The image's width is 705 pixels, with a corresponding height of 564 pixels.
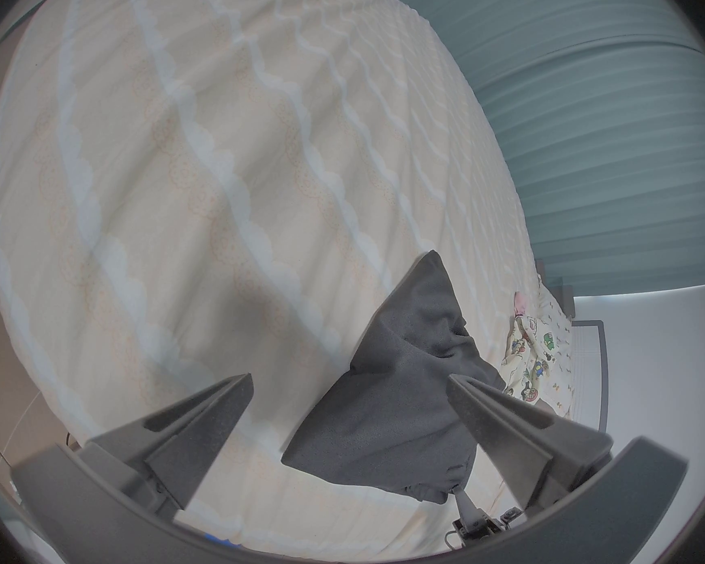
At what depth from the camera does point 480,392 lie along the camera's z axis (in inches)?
2.76

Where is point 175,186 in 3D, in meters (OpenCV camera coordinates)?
(-0.095, -0.051, 0.085)

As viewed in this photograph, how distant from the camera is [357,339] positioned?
0.521 ft

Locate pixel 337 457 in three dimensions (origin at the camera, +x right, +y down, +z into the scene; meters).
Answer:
(-0.010, 0.123, 0.121)

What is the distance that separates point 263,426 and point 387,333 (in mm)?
108

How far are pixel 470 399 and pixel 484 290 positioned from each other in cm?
34.4

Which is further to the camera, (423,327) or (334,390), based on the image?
(423,327)

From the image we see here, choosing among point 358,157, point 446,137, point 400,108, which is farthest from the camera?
point 446,137

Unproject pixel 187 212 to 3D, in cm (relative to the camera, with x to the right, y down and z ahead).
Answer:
(-8.7, -3.7, 8.9)

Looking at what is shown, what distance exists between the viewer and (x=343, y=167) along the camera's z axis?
6.32 inches

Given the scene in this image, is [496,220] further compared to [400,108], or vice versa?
[496,220]

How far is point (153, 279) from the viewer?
78 mm

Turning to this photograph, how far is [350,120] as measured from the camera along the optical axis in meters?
0.168

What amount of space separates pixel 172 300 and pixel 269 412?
86mm

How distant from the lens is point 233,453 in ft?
0.308

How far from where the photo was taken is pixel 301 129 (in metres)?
0.133

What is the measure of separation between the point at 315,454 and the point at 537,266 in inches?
71.83

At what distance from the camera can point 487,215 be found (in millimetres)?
409

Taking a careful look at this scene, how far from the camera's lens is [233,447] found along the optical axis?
0.095 m

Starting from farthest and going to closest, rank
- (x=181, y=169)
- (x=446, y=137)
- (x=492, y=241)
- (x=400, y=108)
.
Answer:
(x=492, y=241), (x=446, y=137), (x=400, y=108), (x=181, y=169)

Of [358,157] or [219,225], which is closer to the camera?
[219,225]

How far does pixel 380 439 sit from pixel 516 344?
0.490 meters

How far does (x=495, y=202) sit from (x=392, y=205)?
472mm
